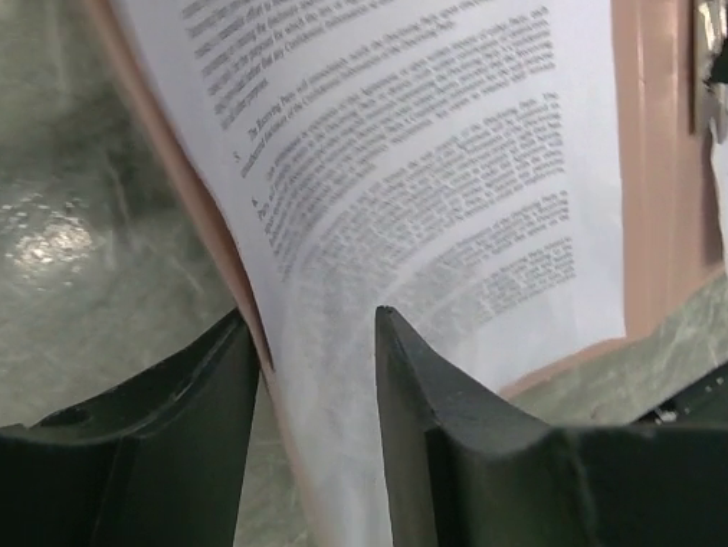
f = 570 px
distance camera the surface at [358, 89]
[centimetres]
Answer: 20.0 cm
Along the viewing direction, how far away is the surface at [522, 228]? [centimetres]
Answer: 26.1 cm
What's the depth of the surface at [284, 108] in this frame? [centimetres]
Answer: 19.1 cm
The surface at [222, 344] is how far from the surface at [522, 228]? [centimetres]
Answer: 18.5 cm
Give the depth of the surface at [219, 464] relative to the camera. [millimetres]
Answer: 98 mm
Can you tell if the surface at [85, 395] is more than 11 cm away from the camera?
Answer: yes
